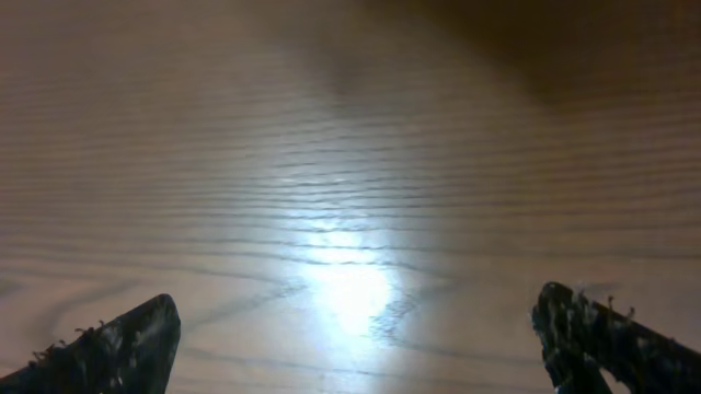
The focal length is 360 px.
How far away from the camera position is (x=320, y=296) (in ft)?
0.67

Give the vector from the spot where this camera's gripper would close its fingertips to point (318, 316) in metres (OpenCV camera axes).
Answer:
(-0.017, 0.036, 0.113)

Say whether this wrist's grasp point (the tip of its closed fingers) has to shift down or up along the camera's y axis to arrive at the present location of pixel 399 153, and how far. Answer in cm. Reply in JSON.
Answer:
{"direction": "up", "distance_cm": 5.5}

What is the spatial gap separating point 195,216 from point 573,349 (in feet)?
0.59

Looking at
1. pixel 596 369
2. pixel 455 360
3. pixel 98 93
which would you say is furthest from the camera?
pixel 455 360

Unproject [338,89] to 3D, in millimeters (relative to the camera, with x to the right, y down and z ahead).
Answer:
(-4, -49, 163)

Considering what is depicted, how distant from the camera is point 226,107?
0.17m

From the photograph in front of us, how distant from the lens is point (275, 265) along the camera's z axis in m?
0.20

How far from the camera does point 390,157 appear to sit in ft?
0.56

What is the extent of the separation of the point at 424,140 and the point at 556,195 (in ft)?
0.22

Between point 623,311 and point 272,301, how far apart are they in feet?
0.62

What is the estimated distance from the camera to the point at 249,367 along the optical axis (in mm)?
228

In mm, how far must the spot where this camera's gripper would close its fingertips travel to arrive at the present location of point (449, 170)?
101

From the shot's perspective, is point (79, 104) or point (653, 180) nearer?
point (653, 180)

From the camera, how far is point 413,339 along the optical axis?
20.6cm

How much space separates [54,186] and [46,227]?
29mm

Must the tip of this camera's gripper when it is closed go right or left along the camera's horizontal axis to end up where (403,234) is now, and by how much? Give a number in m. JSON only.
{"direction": "right", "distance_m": 0.029}

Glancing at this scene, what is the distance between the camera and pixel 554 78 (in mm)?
150

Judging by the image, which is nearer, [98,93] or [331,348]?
[98,93]

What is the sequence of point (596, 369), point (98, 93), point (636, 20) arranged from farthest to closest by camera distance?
point (98, 93)
point (636, 20)
point (596, 369)

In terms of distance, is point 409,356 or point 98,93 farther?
point 409,356

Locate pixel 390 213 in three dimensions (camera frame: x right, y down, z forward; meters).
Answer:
(0.022, 0.009, 0.181)

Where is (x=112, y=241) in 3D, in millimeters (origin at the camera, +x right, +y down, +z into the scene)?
(-138, 27, 207)

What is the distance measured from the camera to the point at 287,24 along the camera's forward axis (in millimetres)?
156

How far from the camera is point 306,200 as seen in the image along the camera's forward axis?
18.4cm

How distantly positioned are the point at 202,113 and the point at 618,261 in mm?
219

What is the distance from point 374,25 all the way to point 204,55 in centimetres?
7.9
